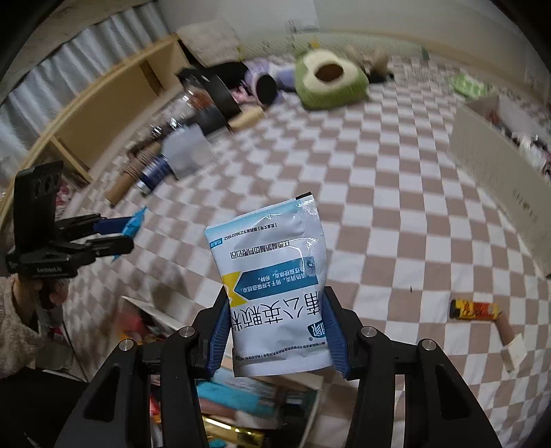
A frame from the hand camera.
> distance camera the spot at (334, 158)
33.5 centimeters.
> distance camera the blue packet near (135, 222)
17.6 centimeters.
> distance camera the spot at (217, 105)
41.0 centimeters.
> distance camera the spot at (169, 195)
40.4 centimeters.
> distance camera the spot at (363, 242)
24.8 centimeters.
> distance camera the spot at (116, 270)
32.1 centimeters.
